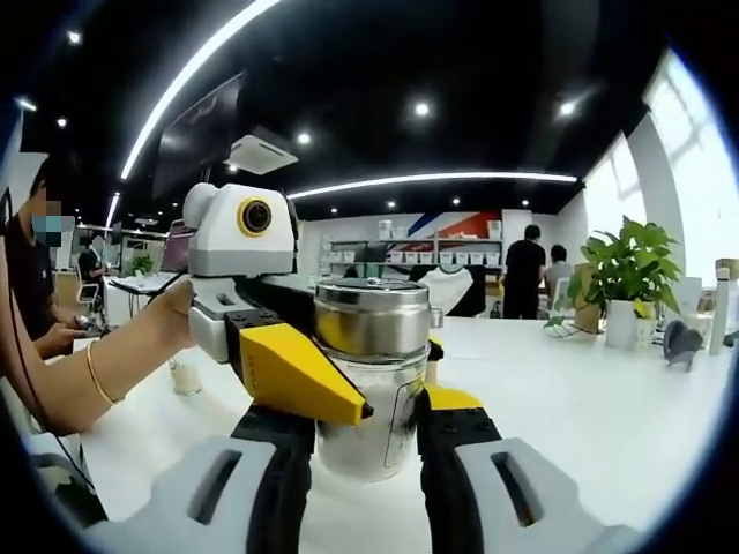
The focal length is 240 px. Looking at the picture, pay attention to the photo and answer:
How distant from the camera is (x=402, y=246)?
17.701 ft

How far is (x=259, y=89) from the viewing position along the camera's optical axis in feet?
6.276

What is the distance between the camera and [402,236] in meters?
5.537

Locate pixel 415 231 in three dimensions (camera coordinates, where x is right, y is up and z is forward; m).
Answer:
(1.117, 1.052, 5.465)

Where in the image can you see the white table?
(601, 404)

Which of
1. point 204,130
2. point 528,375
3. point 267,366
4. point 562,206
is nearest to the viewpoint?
point 267,366

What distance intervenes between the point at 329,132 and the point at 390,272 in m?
3.344

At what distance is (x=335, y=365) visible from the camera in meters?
0.077

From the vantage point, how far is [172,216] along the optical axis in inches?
171.45

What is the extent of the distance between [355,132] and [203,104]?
2768mm

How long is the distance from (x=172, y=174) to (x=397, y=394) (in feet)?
3.453

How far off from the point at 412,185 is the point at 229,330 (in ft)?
16.519

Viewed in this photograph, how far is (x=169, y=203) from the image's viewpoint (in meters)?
3.977

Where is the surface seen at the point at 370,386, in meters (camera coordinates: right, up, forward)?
(0.001, -0.037, 0.078)

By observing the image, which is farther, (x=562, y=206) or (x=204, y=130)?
(x=562, y=206)

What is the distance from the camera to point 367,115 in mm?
2572

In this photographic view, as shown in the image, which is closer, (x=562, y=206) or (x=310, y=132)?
(x=310, y=132)

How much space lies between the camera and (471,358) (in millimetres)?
472
